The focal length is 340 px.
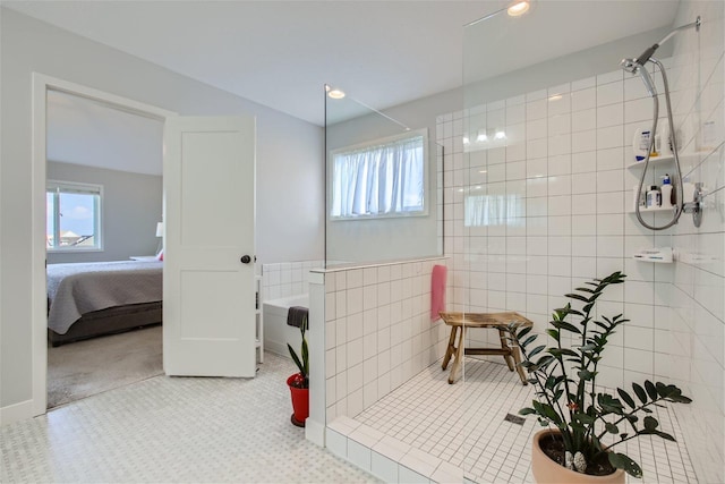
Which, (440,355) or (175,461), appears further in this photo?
(440,355)

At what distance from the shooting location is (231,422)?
1859mm

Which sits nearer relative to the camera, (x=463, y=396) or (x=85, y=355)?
(x=463, y=396)

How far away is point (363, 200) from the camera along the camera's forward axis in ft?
8.96

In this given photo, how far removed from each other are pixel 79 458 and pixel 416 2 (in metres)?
2.85

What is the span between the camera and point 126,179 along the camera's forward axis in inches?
244

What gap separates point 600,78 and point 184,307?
3.25 m

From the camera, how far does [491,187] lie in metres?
2.46

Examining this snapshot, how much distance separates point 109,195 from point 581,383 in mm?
7268

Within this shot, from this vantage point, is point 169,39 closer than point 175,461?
No

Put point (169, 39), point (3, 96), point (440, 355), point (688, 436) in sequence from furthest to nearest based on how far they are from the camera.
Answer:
1. point (440, 355)
2. point (169, 39)
3. point (3, 96)
4. point (688, 436)

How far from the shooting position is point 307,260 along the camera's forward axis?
12.1 feet

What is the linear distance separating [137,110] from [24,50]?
602 millimetres

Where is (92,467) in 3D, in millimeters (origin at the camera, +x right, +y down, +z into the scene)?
(-1199, 1000, 1495)

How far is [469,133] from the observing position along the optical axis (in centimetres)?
250

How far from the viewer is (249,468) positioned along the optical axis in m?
1.48

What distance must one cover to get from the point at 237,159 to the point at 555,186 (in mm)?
2258

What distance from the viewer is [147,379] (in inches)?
96.3

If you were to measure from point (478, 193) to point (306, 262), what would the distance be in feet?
6.38

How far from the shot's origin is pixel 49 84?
2.01 metres

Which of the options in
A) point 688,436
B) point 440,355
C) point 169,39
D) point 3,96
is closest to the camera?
point 688,436

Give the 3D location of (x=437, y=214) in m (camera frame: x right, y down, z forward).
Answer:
(0.66, -0.24, 2.95)

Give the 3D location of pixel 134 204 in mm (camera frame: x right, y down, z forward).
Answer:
(-4269, -699, 6301)
